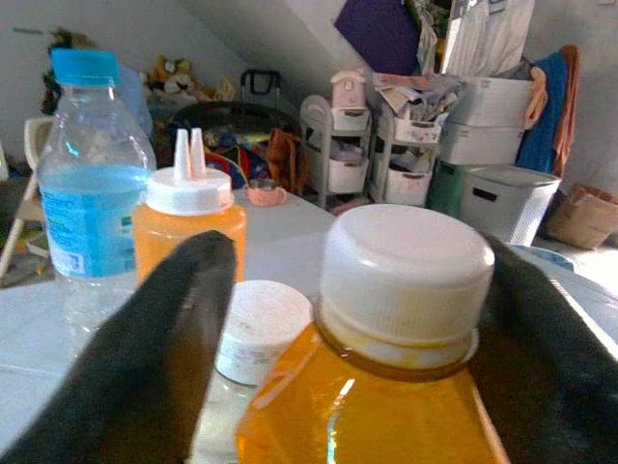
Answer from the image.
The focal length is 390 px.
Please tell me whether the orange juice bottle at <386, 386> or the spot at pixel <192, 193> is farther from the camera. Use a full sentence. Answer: Between the orange juice bottle at <386, 386> and the spot at pixel <192, 193>, the more distant from the lens is the spot at pixel <192, 193>.
